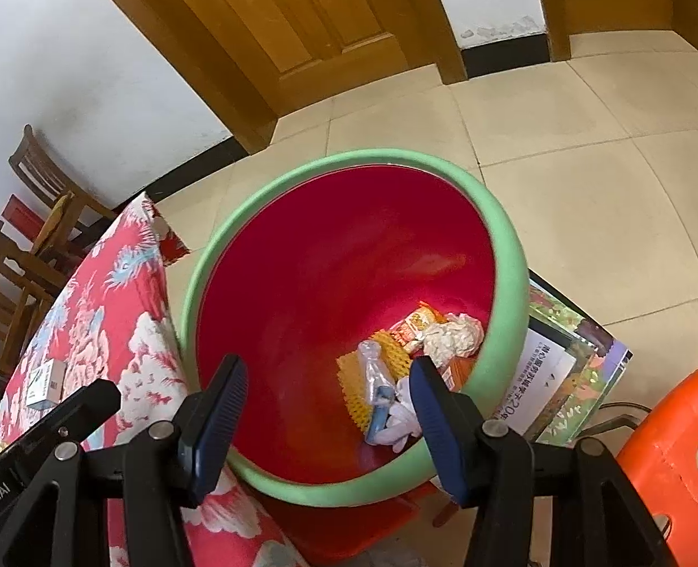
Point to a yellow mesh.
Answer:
(360, 384)

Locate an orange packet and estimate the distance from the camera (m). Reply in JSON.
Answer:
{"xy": [417, 326], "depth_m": 0.409}

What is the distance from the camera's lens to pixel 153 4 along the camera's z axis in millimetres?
812

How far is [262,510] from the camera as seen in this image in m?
0.16

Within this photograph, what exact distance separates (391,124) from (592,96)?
721mm

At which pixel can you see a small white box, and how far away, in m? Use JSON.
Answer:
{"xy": [43, 382], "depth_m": 0.259}

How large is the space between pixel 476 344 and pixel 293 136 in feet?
4.16

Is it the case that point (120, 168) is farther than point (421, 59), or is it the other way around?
point (120, 168)

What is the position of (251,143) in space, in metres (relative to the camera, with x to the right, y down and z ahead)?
(-0.422, -0.612, 1.391)

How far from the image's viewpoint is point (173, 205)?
158.8 cm

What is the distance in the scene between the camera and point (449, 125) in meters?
1.00

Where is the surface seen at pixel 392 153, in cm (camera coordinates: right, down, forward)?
(3.2, -9.1, 23.2)

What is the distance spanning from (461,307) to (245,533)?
0.33 metres

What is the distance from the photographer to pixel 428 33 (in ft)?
3.05

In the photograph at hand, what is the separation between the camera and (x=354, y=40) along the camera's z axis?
3.768 ft

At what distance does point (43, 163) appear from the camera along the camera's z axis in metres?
1.20

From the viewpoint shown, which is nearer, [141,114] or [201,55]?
[201,55]

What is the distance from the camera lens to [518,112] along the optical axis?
2.935 feet

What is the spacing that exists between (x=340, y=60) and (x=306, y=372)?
133.8cm

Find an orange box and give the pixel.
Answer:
(462, 370)
